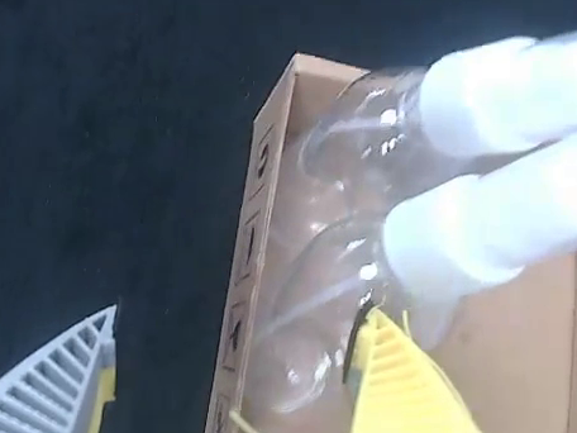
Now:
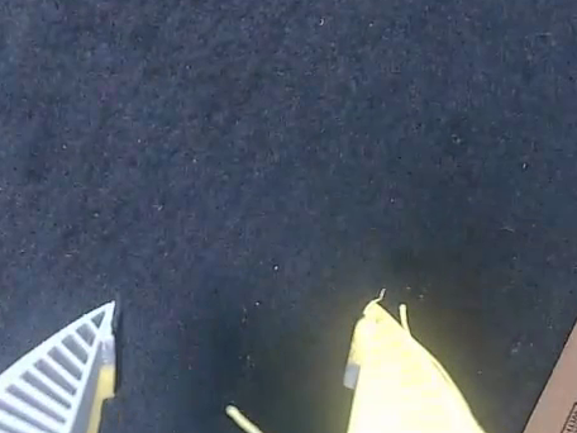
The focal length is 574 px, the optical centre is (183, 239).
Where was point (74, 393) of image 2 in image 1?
on the gripper
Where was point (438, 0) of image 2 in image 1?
[36, 26]
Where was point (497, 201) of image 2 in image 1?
[137, 171]
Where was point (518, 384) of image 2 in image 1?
[198, 307]
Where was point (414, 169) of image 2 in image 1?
[59, 170]
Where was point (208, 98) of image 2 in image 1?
out of view
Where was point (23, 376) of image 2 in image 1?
on the gripper
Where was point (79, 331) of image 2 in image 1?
on the gripper
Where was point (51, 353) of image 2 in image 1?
on the gripper
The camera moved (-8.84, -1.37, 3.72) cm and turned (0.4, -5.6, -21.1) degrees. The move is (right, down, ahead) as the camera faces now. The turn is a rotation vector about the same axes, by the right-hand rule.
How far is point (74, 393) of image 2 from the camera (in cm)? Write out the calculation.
Match in image 1: it moves with the camera, so can't triangulate
Depth ≈ 10.2 cm
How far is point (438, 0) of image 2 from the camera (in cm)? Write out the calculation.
Match in image 1: (36, 26)
Lens distortion: small
Without the rotation = (36, 26) rotated by (-0.4, 5.6, 21.1) degrees = (177, 5)
Shift in x = 177 - 438 = -261 px
Pixels from centre = 177 - 183 = -6 px
Depth = (focal length × move right - pixels from centre × move ahead) / shift = (574 × (-8.84) - (-6) × 3.72) / (-261) = (-5074.16 - (-22.32)) / (-261) = -5051.84 / (-261) = 19.4 cm
